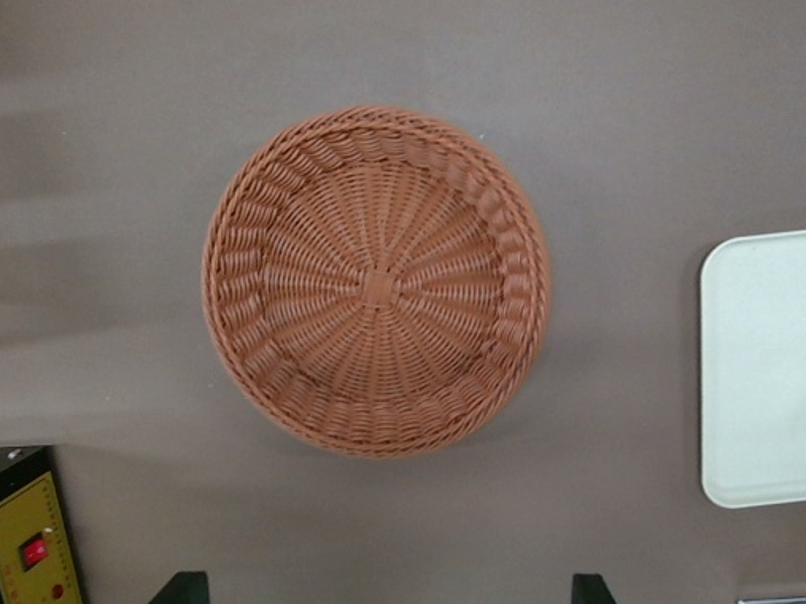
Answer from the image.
Input: Which vertical edge of the frame is the closest one to the tray at pixel (789, 298), right or left?
Output: right
Input: Suppose someone pokes the tray at pixel (789, 298) so it slides right in the picture; does it go toward the centre or away from the centre of the frame?
Output: away from the centre
